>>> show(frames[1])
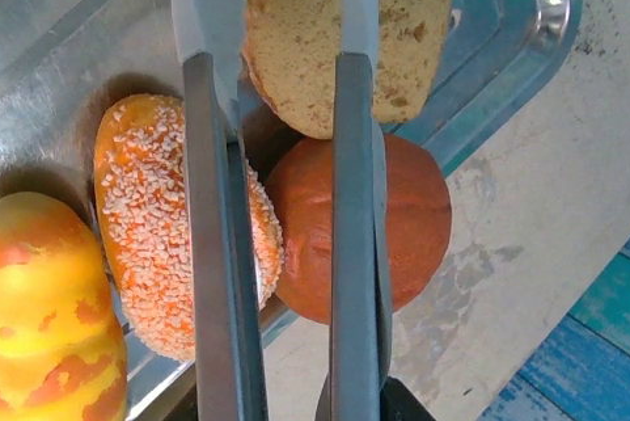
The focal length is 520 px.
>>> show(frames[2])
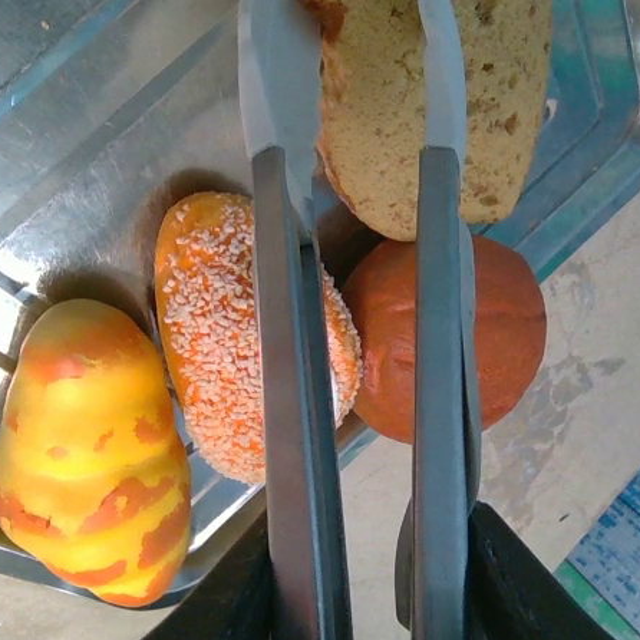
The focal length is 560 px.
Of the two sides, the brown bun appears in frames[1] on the right.
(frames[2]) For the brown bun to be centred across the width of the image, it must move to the left.
